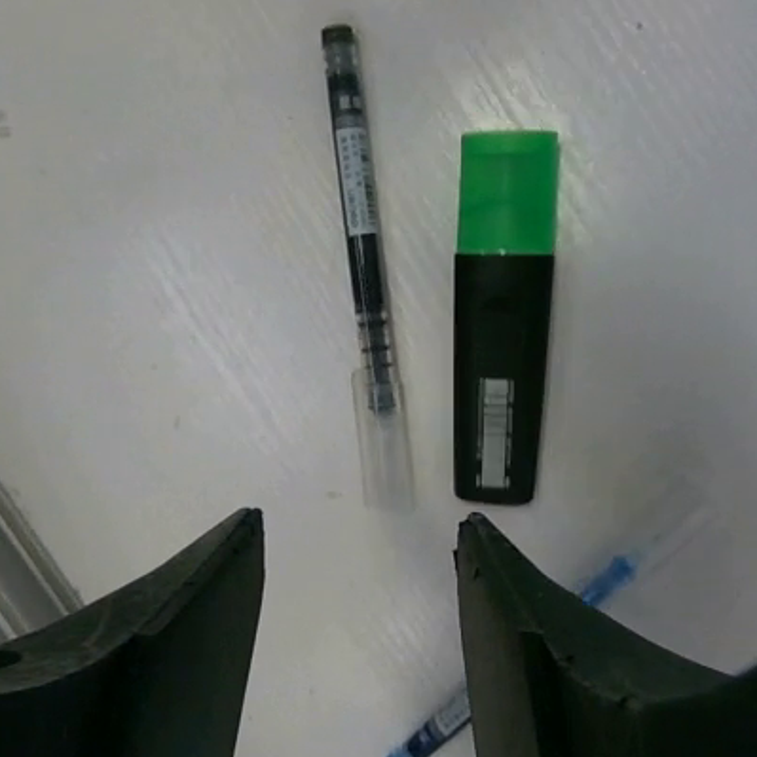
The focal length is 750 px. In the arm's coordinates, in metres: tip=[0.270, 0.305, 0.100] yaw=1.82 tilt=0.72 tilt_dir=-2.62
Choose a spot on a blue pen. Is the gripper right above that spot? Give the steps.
Blue pen: pixel (448, 718)
Spot straight below the gripper: (435, 443)
Gap right in the image ≈ 0.005 m
Gap up in the image ≈ -0.093 m
Image right, in the arm's axes = (cos(yaw), sin(yaw)) = (cos(1.82), sin(1.82)) = (-0.247, 0.969)
Image up, in the arm's axes = (-sin(yaw), cos(yaw)) = (-0.969, -0.247)
Move = gap right · image right + gap up · image up = 0.005 · (-0.247, 0.969) + (-0.093) · (-0.969, -0.247) = (0.089, 0.028) m
New position = tip + move = (0.270, 0.305) + (0.089, 0.028) = (0.359, 0.333) m
Distance to move = √(0.089² + 0.028²) = 0.093 m
Lined up (within 0.02 m)? 0.093 ≥ 0.02, so no
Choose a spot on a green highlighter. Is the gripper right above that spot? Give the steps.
Green highlighter: pixel (503, 344)
Spot straight below the gripper: (435, 443)
Gap right in the image ≈ 0.021 m
Gap up in the image ≈ 0.032 m
Image right, in the arm's axes = (cos(yaw), sin(yaw)) = (cos(1.82), sin(1.82)) = (-0.247, 0.969)
Image up, in the arm's axes = (-sin(yaw), cos(yaw)) = (-0.969, -0.247)
Move = gap right · image right + gap up · image up = 0.021 · (-0.247, 0.969) + 0.032 · (-0.969, -0.247) = (-0.036, 0.012) m
New position = tip + move = (0.270, 0.305) + (-0.036, 0.012) = (0.234, 0.317) m
Distance to move = √((-0.036)² + 0.012²) = 0.038 m
Lined up (within 0.02 m)? 0.038 ≥ 0.02, so no
